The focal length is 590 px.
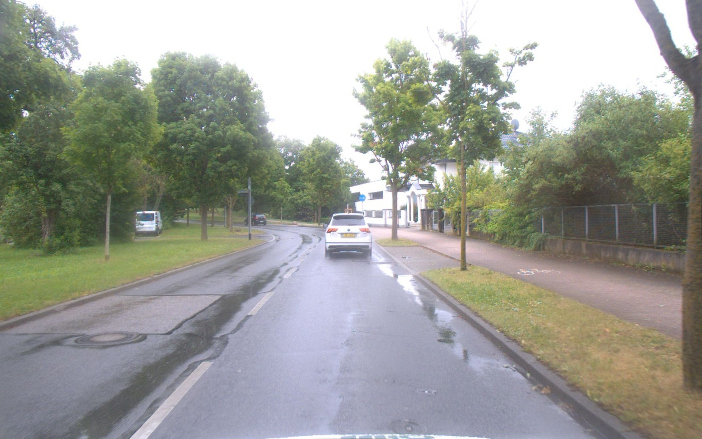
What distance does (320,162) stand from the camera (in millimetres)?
65425

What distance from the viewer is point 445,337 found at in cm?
802

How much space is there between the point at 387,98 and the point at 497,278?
17.6m

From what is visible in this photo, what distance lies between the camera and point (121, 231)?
109 feet

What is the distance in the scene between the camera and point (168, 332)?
26.5ft

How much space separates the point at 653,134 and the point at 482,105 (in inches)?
190

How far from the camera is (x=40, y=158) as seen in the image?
2486 centimetres

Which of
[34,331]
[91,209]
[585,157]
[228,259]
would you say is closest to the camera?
[34,331]

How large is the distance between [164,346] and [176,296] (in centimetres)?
519

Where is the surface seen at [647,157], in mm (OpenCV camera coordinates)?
(7951, -1516, 16144)

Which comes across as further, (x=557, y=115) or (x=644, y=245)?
(x=557, y=115)

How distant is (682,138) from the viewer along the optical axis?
14120 mm

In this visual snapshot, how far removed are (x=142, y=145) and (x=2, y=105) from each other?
7.30 meters

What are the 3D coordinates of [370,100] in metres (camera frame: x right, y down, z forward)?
(0.78, -6.26, 33.48)

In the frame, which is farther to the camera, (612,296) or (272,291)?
(272,291)

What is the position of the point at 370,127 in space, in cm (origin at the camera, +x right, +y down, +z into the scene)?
(80, -483, 3403)

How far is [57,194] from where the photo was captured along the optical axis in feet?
81.3

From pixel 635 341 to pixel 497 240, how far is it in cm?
2043

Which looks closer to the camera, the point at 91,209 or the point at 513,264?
the point at 513,264

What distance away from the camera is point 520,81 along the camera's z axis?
14.6 m

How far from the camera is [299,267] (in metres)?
19.1

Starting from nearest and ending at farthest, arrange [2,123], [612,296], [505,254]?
1. [612,296]
2. [2,123]
3. [505,254]

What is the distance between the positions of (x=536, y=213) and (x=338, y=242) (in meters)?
7.20
